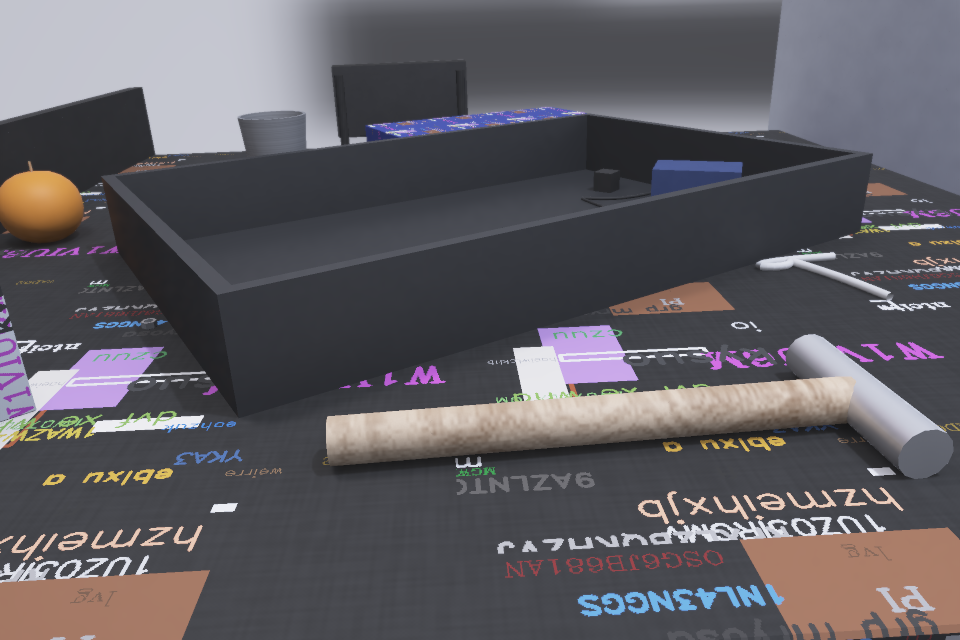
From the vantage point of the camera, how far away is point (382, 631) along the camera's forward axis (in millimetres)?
278

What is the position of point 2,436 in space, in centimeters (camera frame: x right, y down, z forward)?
(-26.5, 6.5, 41.8)

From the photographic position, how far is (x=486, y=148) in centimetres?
92.5

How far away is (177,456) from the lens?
39.3 cm

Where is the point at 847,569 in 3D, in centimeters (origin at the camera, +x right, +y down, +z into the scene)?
(14.7, 9.9, 30.1)

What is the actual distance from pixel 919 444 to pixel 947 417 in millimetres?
76

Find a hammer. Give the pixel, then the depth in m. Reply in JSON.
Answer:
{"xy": [659, 417], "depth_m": 0.379}

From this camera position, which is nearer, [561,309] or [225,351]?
[225,351]

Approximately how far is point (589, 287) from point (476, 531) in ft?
0.857

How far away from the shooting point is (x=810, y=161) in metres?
0.739

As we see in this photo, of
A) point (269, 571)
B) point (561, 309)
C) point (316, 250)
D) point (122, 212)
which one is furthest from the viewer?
point (316, 250)

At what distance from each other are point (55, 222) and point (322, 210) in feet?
0.863

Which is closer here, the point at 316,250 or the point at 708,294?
the point at 708,294

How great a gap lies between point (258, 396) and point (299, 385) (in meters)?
0.024

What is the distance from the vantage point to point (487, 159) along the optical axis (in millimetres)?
930

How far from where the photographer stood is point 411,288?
46.5 cm

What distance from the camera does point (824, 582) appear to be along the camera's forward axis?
0.966 ft

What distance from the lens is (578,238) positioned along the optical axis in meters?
0.528
